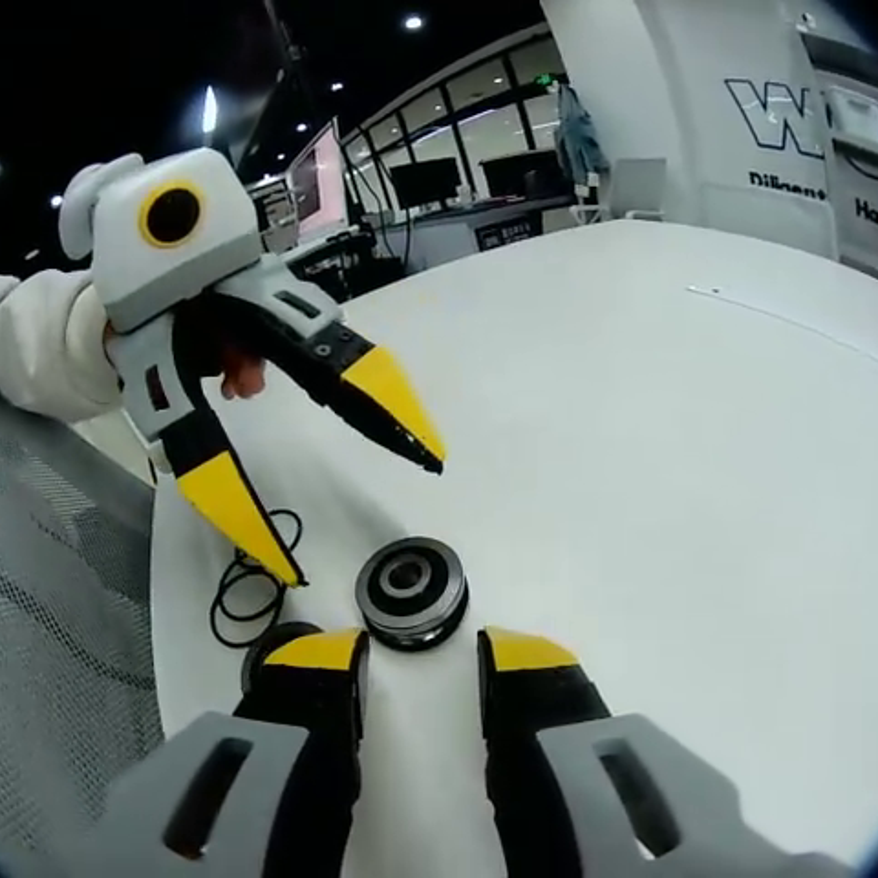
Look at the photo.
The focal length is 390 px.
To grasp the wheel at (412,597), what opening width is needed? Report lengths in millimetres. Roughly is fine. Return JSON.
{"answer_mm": 40}
